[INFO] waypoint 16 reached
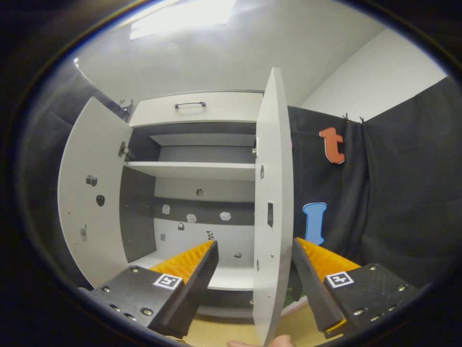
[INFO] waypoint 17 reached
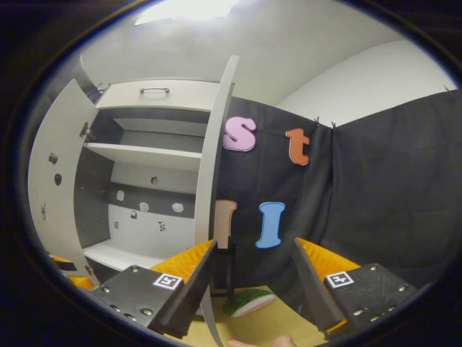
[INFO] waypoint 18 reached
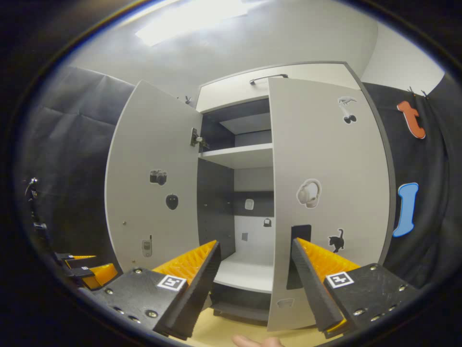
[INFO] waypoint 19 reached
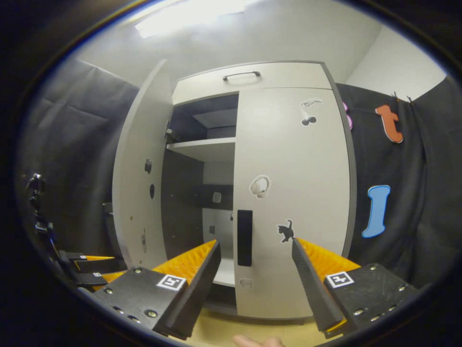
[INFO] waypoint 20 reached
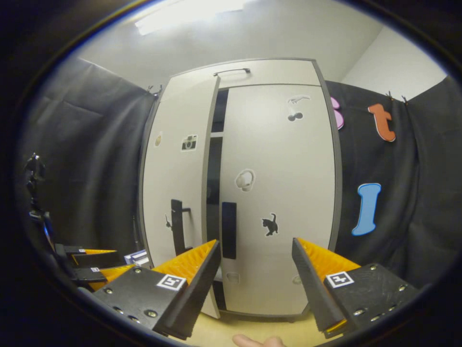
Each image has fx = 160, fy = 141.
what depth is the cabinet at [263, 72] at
0.368m.

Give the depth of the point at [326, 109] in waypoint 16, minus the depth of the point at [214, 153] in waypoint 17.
0.834m.

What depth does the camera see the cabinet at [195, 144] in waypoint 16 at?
0.738m.

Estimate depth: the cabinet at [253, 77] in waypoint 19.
0.381m.

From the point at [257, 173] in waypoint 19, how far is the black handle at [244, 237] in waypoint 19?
0.164m.

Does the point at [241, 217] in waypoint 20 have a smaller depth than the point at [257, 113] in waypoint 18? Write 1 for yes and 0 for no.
1

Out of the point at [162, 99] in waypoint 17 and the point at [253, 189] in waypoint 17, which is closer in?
The point at [162, 99] in waypoint 17.

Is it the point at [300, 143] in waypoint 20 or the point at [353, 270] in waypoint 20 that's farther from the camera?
The point at [300, 143] in waypoint 20.

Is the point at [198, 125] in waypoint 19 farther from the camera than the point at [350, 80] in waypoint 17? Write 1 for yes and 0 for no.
0

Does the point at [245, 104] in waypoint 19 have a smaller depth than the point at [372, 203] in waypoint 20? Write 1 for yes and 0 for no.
1

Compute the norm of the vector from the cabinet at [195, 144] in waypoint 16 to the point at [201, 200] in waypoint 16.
0.317m.

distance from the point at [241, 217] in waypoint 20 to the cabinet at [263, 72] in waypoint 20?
0.466m.

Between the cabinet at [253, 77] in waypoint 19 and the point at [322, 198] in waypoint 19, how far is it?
0.426m.

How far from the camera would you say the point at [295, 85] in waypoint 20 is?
0.330m.

